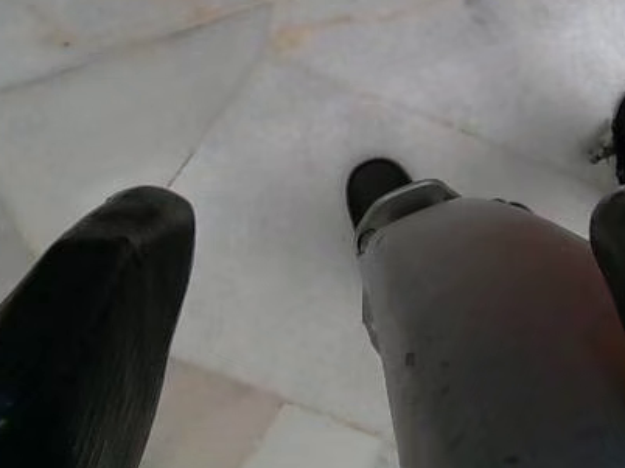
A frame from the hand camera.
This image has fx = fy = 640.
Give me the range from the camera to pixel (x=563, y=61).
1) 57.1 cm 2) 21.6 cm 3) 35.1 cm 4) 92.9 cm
1
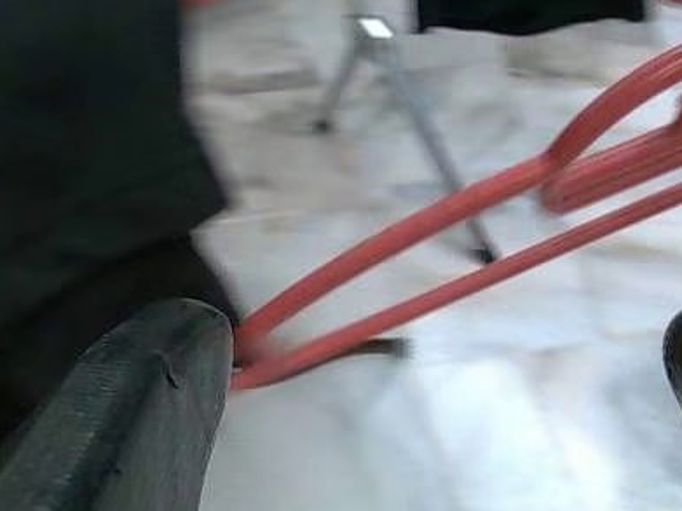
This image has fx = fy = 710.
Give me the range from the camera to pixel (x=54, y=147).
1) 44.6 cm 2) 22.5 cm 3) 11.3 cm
2
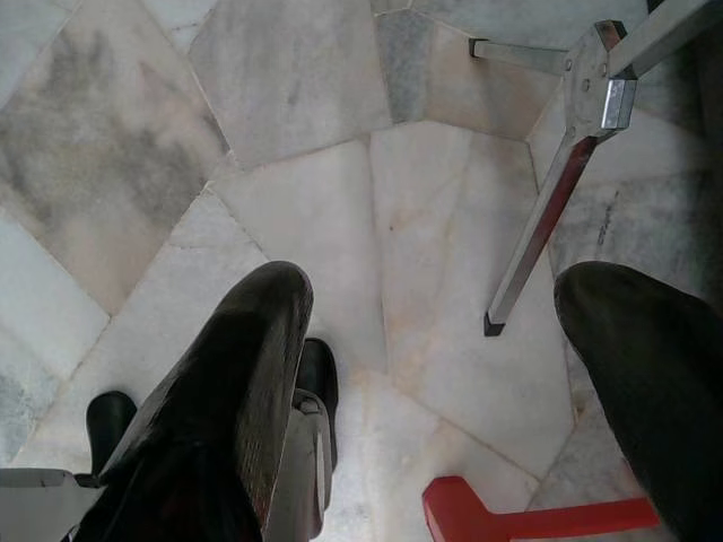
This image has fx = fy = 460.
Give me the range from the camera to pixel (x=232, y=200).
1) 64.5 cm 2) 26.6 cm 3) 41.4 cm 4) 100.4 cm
1
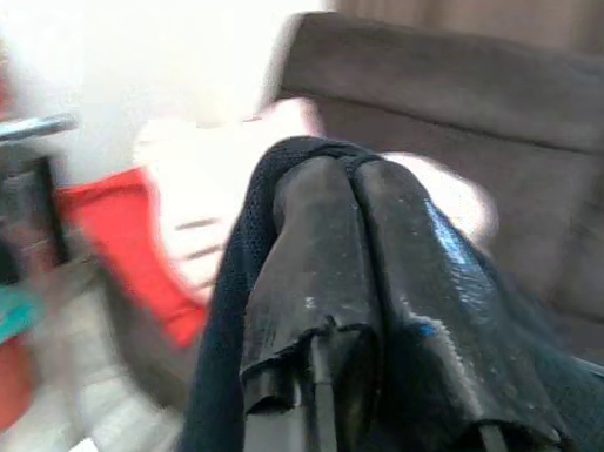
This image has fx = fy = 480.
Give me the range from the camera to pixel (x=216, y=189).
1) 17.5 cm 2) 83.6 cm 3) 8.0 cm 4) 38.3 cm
2
